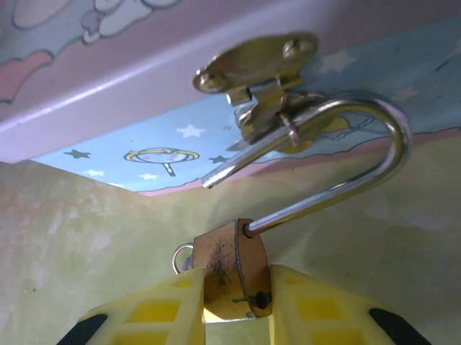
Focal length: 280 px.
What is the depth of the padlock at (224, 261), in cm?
8.5
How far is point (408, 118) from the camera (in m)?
0.08
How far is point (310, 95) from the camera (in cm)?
6.4
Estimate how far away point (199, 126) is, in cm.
7.0
